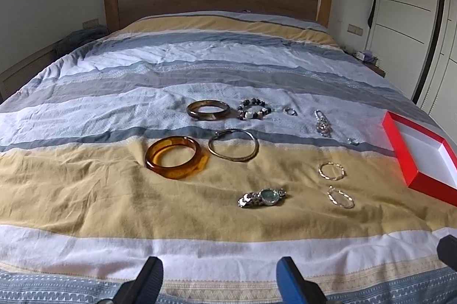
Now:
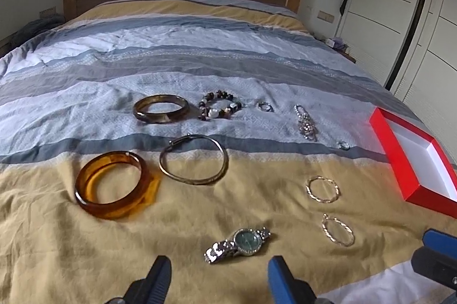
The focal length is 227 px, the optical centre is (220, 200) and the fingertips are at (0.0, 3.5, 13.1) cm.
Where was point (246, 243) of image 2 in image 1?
[268, 197]
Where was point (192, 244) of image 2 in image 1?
[230, 194]
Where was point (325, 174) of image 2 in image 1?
[335, 160]
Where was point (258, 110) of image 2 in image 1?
[284, 114]
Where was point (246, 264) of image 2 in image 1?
[267, 210]
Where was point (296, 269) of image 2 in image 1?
[303, 216]
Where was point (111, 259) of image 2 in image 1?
[172, 201]
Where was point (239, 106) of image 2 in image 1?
[269, 110]
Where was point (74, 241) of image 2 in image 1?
[144, 189]
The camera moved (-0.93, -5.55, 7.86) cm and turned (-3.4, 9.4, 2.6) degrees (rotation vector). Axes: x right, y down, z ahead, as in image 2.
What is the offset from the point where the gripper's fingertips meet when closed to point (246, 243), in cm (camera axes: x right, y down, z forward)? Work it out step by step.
In image 1: (268, 197)
Lens distortion: small
With the camera's turn undone = (268, 197) rotated by (3.4, -9.4, -2.6) degrees = (230, 182)
Disparity in y = 182 − 243 = -61 px
Pixels from centre = 182 − 200 = -18 px
Depth = (focal length × move down − pixels from centre × move ahead) / disparity = (227 × (-5.55) − (-18) × 7.86) / (-61) = (-1259.85 − (-141.48)) / (-61) = -1118.37 / (-61) = 18.3 cm
Right of the camera = (x − centre x) × depth / focal length = (246 − 220) × 18.3 / 227 = 2.1 cm
Down from the camera = (y − centre y) × depth / focal length = (243 − 200) × 18.3 / 227 = 3.5 cm
Offset = (right, down, depth) − fingertips = (2.1, 3.5, 18.3) − (0.0, 3.5, 13.1) = (2.1, 0.0, 5.2) cm
Would the fingertips close on that exact spot? no
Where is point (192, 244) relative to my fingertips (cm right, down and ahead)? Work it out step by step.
In image 1: (230, 194)
Lens distortion: small
With the camera's turn undone = (230, 194) rotated by (3.4, -9.4, -2.6) degrees = (192, 181)
Disparity in y = 181 − 244 = -63 px
Pixels from centre = 181 − 200 = -19 px
Depth = (focal length × move down − pixels from centre × move ahead) / disparity = (227 × (-5.55) − (-19) × 7.86) / (-63) = (-1259.85 − (-149.34)) / (-63) = -1110.51 / (-63) = 17.6 cm
Right of the camera = (x − centre x) × depth / focal length = (192 − 220) × 17.6 / 227 = -2.2 cm
Down from the camera = (y − centre y) × depth / focal length = (244 − 200) × 17.6 / 227 = 3.4 cm
Offset = (right, down, depth) − fingertips = (-2.2, 3.4, 17.6) − (0.0, 3.5, 13.1) = (-2.2, -0.1, 4.5) cm
Would the fingertips close on that exact spot? no
